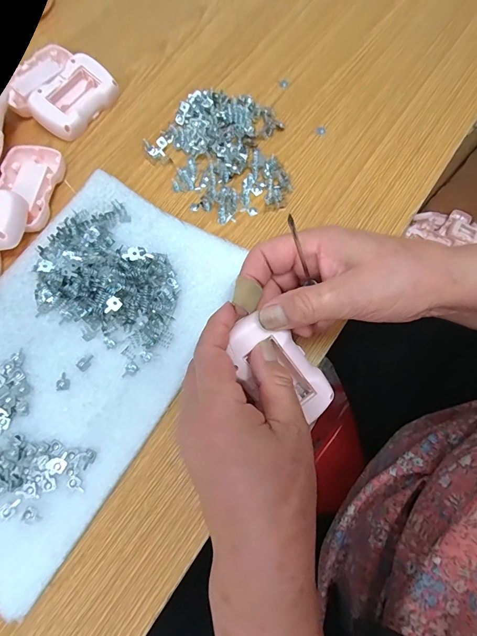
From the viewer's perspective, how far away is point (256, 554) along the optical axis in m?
0.169

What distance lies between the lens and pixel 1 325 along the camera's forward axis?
0.289 m

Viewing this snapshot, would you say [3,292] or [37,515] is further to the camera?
[3,292]

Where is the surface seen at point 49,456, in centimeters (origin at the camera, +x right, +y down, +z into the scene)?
(-14.0, 10.2, 25.4)

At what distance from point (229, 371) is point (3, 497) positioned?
7.75 inches

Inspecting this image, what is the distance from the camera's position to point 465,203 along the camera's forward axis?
0.972 m

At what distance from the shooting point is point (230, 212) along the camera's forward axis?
324 millimetres

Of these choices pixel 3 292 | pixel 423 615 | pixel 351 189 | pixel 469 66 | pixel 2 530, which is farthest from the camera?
pixel 469 66

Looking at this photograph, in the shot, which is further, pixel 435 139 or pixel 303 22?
pixel 303 22

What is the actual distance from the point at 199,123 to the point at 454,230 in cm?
95.0

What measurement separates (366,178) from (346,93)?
11.2cm

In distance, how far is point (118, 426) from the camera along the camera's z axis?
0.260 meters

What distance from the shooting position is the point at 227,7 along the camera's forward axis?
425 millimetres

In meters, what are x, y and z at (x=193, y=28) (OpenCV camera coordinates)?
(-0.054, -0.345, 0.410)

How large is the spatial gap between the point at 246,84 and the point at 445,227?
91.0 cm

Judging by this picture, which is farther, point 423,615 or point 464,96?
point 464,96

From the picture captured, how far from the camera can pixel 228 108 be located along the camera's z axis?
0.356 meters

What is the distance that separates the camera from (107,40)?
405 millimetres

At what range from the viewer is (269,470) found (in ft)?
0.567

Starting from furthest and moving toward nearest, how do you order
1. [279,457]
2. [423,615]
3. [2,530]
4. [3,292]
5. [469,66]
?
[469,66], [3,292], [2,530], [423,615], [279,457]

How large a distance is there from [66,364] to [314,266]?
20.6 cm

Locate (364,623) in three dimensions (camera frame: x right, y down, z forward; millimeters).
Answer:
(95, 231, 261)

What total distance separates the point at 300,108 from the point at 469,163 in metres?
0.711
